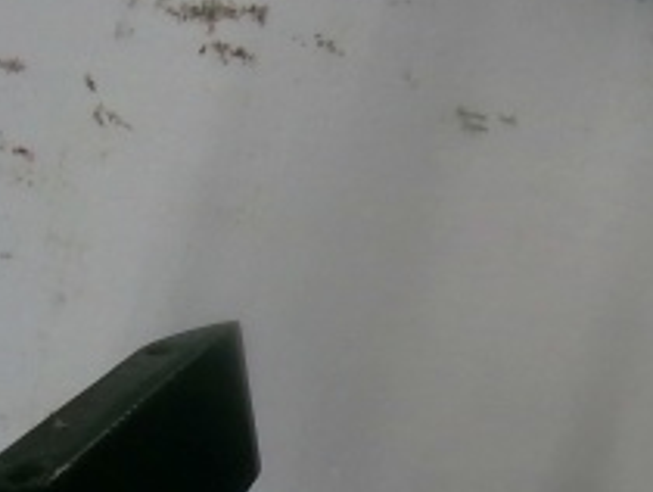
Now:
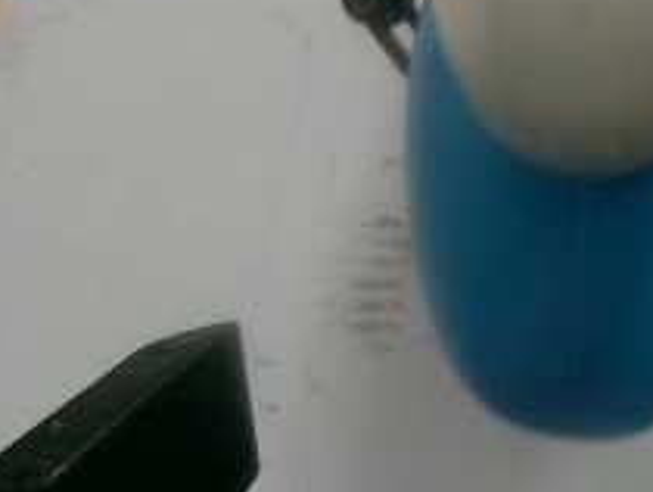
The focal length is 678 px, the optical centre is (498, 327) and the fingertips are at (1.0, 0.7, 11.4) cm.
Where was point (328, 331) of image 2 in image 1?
[135, 12]
